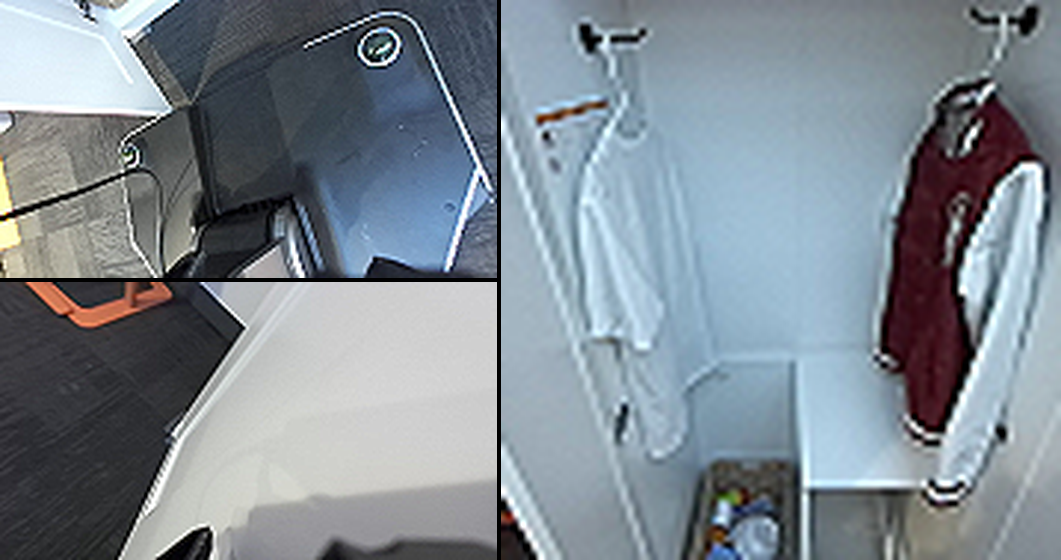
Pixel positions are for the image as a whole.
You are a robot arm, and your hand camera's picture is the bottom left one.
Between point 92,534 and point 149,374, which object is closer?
point 92,534

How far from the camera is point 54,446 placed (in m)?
0.65

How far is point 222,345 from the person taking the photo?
1079mm

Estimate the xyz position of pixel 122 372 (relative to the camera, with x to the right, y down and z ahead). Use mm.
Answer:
(-378, -174, 818)

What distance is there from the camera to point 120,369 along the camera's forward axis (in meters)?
0.82

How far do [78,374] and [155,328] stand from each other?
1.074 ft

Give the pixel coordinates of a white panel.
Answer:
[356,393]

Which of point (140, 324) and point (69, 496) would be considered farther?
point (140, 324)

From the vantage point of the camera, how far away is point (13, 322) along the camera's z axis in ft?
2.38

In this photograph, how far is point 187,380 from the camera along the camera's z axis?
0.92 metres

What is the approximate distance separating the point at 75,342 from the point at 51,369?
11.3cm

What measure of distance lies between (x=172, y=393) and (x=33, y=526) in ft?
1.64

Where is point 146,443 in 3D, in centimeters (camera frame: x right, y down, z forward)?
(-28.4, 4.3, 76.5)

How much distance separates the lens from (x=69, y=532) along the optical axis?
60.2 centimetres

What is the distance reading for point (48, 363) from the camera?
72.4cm

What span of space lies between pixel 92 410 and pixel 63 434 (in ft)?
0.32

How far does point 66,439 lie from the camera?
669mm
